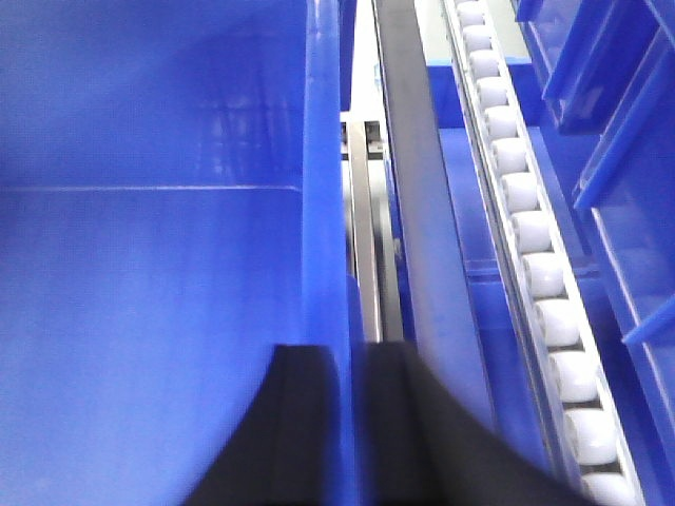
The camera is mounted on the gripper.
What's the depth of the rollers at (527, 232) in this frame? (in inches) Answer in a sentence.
From the viewpoint of this photo, the rollers at (527, 232) is 15.1 inches away.
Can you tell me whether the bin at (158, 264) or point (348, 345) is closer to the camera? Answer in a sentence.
Between the bin at (158, 264) and point (348, 345), the one that comes first in depth is point (348, 345).
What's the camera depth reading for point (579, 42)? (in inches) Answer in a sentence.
The z-distance from the camera to point (579, 42) is 14.6 inches.
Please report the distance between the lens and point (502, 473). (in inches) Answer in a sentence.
From where the picture was taken, point (502, 473) is about 2.7 inches away.
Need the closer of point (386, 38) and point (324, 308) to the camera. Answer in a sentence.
Weighing point (386, 38) against point (324, 308) for camera distance, the nearer is point (324, 308).
